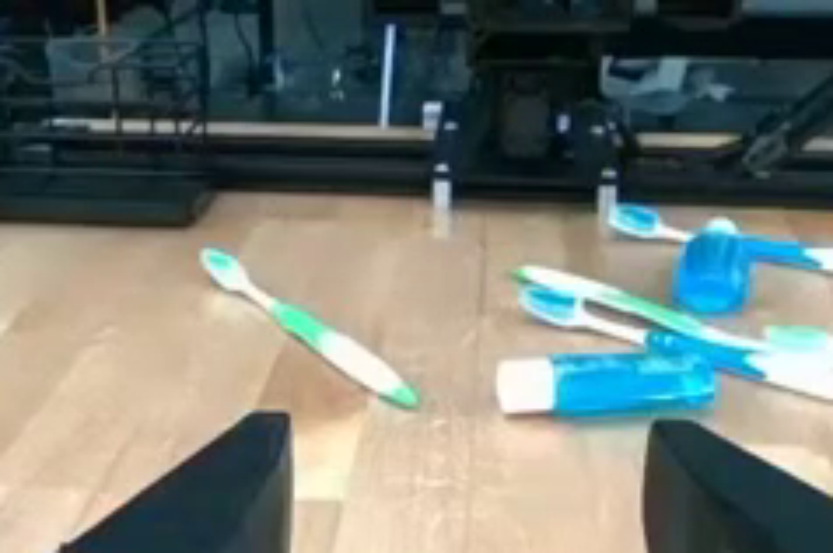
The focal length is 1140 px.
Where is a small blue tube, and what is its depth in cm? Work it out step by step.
Position in the image: (603, 383)
Edge pixels: (498, 385), (715, 385)
Apparent size = 715 − 498 = 217 px
Actual size ≈ 9.3 cm
Depth = focal length × actual size ÷ apparent size = 1140 × 9.3 ÷ 217 = 48.9 cm
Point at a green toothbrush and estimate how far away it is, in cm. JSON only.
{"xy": [337, 348], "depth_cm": 53.6}
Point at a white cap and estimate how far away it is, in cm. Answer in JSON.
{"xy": [526, 376], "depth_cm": 50.1}
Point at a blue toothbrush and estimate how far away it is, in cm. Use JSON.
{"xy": [547, 306], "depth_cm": 57.9}
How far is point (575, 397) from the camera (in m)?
0.484
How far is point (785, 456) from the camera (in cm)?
45.2
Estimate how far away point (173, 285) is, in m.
0.617
